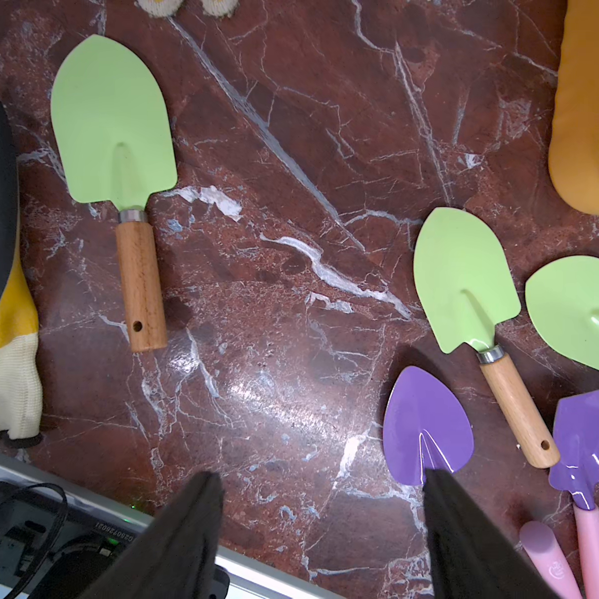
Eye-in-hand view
For alignment with the pointed green shovel at <108, 107>, how should the TCP move across and up or down in its own frame (inches)?
left: 5.5 inches; up: 3.7 inches
Tell me the sideways distance I'd have to cover to line up with the purple shovel at <427, 429>. I need it in inches.
right: 3.3 inches
After a 9.6 inches push forward along its pointing axis, is the end effector still shy of the pointed green shovel at <108, 107>? Yes or no?
no
Is the purple shovel at <427, 429> still farther away than 2.5 inches along the line the tool tip is pointing? Yes or no?
yes
